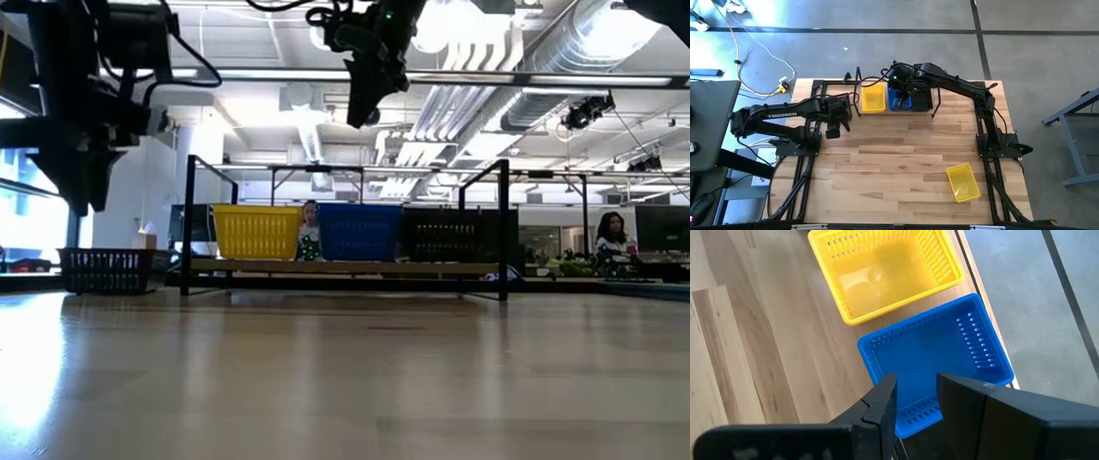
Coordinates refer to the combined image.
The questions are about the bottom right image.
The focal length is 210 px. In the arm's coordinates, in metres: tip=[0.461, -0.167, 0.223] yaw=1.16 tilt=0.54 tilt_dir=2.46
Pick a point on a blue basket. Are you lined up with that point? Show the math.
Blue basket: at (936, 357)
Spot straight below the gripper: (883, 379)
Gap right in the image ≈ 0.081 m
Gap up in the image ≈ 0.033 m
Image right, in the arm's axes = (cos(yaw), sin(yaw)) = (cos(1.16), sin(1.16)) = (0.399, 0.917)
Image up, in the arm's axes = (-sin(yaw), cos(yaw)) = (-0.917, 0.399)
Move = gap right · image right + gap up · image up = 0.081 · (0.399, 0.917) + 0.033 · (-0.917, 0.399) = (0.002, 0.087) m
Target = tip + move = (0.461, -0.167) + (0.002, 0.087) = (0.463, -0.080) m
Length of the move = √(0.002² + 0.087²) = 0.087 m
Lined up (within 0.02 m)? 0.087 ≥ 0.02, so no
